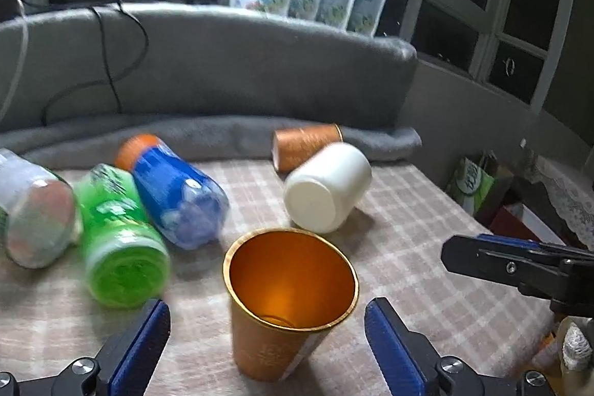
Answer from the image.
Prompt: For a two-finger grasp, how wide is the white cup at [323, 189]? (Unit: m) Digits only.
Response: 0.066

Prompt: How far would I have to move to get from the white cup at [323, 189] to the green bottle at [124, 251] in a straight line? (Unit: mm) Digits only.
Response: 181

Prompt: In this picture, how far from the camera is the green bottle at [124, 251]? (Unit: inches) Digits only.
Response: 7.3

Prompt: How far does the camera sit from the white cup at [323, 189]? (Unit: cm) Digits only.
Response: 28.7

